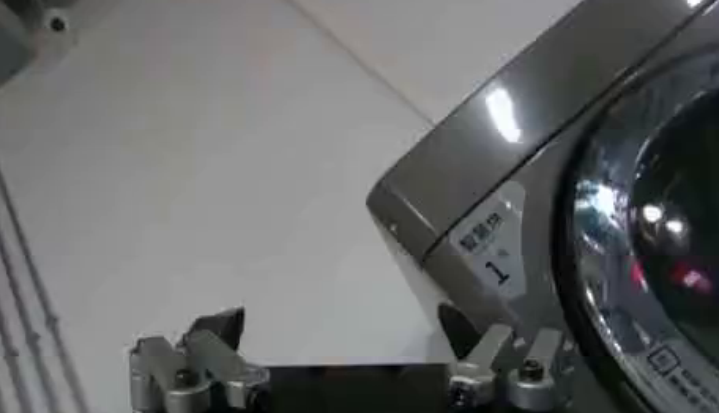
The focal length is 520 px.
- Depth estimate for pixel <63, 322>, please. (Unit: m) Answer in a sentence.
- The camera is 1.73 meters from pixel <63, 322>.
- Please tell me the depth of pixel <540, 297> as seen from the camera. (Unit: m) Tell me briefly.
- Roughly 0.65 meters.
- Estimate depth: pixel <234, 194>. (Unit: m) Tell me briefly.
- Around 1.80 meters.
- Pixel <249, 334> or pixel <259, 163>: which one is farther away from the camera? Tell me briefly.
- Looks like pixel <259, 163>.
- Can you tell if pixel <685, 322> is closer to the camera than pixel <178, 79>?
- yes
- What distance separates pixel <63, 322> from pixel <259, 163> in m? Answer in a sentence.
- It comes to 0.88 meters.
